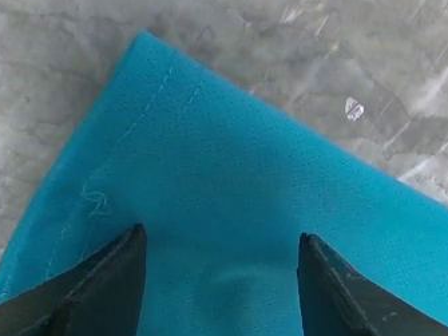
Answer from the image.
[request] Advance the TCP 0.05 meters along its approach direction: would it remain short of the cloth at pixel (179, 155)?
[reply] no
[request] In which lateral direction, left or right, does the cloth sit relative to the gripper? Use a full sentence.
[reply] In the photo, the cloth is found to the left of the gripper.
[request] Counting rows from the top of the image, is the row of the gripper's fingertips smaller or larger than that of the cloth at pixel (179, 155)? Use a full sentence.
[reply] The row number is larger for the gripper's fingertips.
